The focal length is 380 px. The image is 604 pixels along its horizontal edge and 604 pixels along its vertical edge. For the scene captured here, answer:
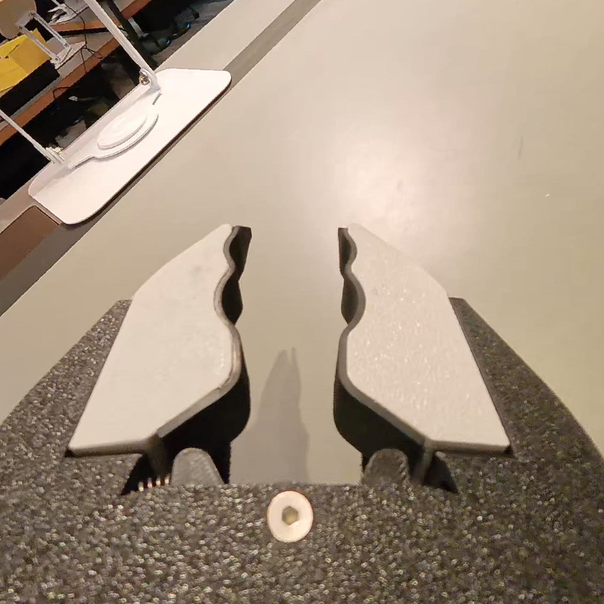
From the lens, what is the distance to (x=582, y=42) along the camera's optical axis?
8.79 inches

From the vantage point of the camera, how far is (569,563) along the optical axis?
5.4cm

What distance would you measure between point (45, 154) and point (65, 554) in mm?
438

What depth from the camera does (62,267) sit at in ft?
1.005

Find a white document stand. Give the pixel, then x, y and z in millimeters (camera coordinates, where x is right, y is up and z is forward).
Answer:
(135, 145), at (-171, 164, 365)

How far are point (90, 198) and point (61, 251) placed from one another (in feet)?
0.191

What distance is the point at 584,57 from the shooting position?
0.713 feet

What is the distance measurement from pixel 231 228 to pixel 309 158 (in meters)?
0.167

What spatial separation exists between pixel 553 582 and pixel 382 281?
2.51 inches

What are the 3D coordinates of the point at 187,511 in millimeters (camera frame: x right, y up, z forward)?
(-15, -27, 53)

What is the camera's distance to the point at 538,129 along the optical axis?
8.03 inches

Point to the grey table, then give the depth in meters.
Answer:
(476, 101), 0.231 meters

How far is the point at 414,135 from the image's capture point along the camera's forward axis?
0.236 metres

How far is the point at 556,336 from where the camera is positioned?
0.154 metres

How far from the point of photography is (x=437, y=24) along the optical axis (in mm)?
289

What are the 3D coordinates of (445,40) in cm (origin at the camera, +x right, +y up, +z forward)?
(11.2, 20.7, 27.4)
